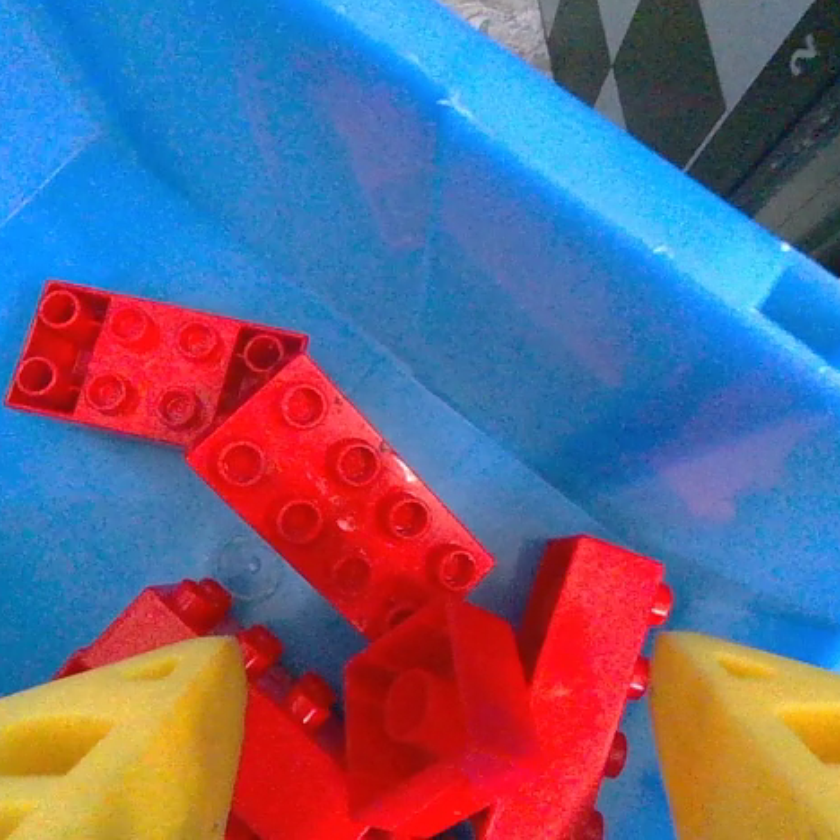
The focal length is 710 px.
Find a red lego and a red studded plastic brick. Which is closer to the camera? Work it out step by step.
Red lego: at (438, 724), depth ≈ 11.8 cm
Red studded plastic brick: at (295, 462), depth ≈ 14.2 cm
Depths: 11.8 < 14.2
Closer: red lego
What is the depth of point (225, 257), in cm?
18.7
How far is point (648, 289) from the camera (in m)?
0.08
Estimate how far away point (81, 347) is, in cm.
16.4
